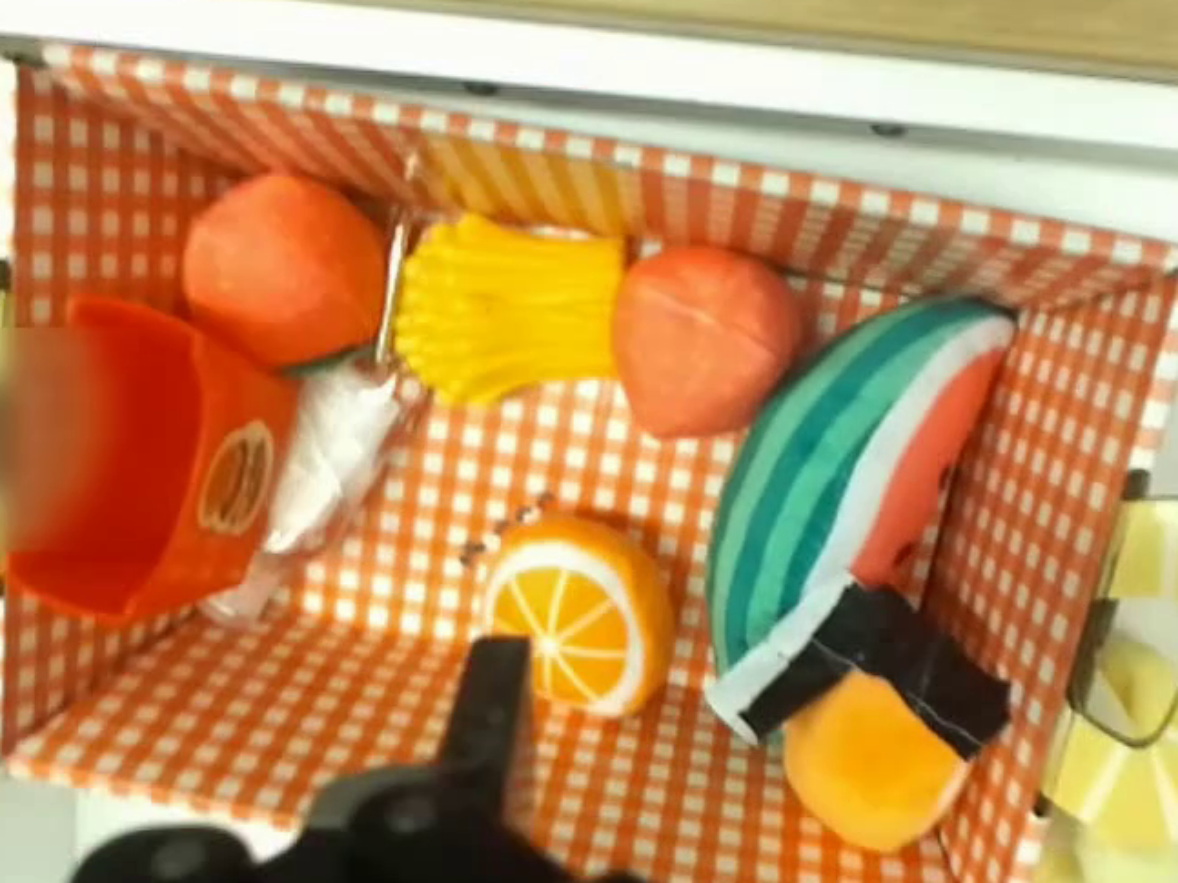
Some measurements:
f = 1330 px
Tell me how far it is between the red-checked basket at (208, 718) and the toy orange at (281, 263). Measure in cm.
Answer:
12.7 cm
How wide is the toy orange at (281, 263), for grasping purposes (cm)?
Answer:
5.3 cm
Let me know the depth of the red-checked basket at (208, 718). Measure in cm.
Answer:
37.1 cm
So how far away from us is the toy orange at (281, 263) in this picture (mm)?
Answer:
350 mm
